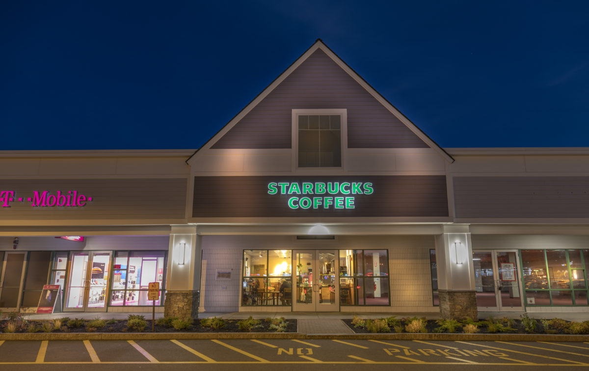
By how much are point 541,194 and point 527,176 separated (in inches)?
31.5

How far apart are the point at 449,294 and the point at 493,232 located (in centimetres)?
297

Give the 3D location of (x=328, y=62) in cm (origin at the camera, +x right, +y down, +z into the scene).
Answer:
(138, -503, 1570)

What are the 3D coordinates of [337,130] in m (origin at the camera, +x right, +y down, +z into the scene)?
(1.71, -2.16, 15.07)

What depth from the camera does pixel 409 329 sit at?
1154cm

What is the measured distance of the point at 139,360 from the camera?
8891 mm

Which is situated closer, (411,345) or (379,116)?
(411,345)

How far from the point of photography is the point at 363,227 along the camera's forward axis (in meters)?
14.7

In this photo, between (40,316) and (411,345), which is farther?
(40,316)

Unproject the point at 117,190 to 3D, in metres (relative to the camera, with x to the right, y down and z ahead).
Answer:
(-6.81, 0.21, 14.73)

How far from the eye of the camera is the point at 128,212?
47.8 feet

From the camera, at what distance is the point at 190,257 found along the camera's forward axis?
14328 mm

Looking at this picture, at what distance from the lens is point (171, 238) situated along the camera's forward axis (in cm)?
1445

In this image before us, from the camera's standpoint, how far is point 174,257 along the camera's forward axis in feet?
47.0

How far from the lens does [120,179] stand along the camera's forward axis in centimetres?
1480

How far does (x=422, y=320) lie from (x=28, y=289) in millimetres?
16720

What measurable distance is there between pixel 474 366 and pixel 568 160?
10.2 metres

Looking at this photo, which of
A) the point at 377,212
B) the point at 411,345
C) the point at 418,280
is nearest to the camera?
the point at 411,345

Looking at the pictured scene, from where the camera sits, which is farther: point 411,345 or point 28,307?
point 28,307

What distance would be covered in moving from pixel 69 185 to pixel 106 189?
4.86 ft

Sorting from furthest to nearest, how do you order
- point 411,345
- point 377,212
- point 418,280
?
point 418,280 → point 377,212 → point 411,345

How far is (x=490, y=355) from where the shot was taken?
9359mm

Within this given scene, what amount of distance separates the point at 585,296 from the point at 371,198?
428 inches
